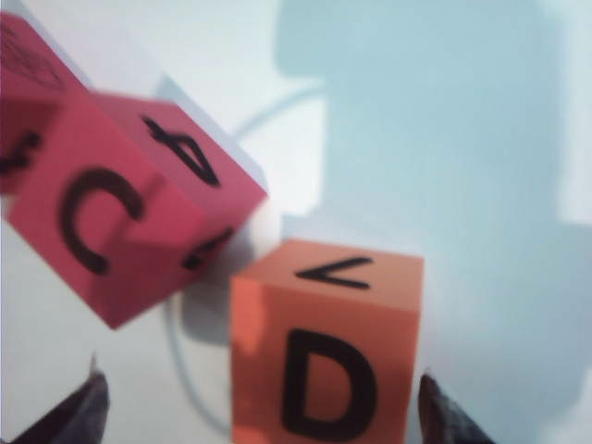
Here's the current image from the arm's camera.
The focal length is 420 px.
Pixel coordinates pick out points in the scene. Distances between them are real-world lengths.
Can you measure the spot at (175, 329) to the spot at (384, 311)? As the crow flies, the spot at (175, 329) to the spot at (384, 311) is 11 centimetres.
Can you tell me which is farther away, the spot at (510, 92) or the spot at (8, 398)? Of the spot at (510, 92) and the spot at (8, 398), the camera is farther from the spot at (8, 398).
am i right that the spot at (155, 264) is further from camera than the spot at (450, 182) No.
Please report the distance between the lens and the spot at (384, 311). The distance between the lens and the spot at (384, 311) is 10 centimetres.
How far apart, point to point, are the spot at (99, 354) and the spot at (8, 398)? The real-world distance between the spot at (99, 354) and the spot at (8, 398) is approximately 7 centimetres.
Give an estimate of the distance between the spot at (450, 182) and the spot at (155, 264). A string stretched from the spot at (450, 182) to the spot at (155, 264) would measure 10 centimetres.
For this image, determine the depth of the spot at (99, 354). From the look of it, the spot at (99, 354) is 20 centimetres from the camera.
